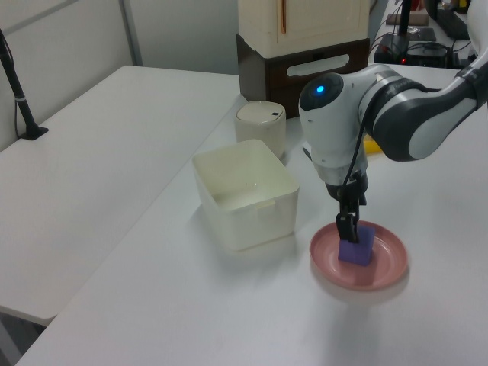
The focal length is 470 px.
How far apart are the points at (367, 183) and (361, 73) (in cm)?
20.8
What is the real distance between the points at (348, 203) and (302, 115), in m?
0.212
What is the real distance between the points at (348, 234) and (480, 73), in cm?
35.2
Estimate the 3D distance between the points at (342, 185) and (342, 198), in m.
0.033
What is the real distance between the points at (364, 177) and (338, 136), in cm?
14.3
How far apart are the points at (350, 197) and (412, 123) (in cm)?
21.6
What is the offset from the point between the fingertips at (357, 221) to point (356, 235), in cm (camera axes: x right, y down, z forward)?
-1.3, 2.4, -4.7
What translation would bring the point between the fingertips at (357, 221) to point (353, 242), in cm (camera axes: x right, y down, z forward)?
-1.7, 3.6, -4.0
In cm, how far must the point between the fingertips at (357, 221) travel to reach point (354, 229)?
7.3
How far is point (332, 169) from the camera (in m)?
0.761
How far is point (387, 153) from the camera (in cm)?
68.4
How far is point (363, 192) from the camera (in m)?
0.824
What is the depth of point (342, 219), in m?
0.826
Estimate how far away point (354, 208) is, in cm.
85.5
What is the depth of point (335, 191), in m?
0.818
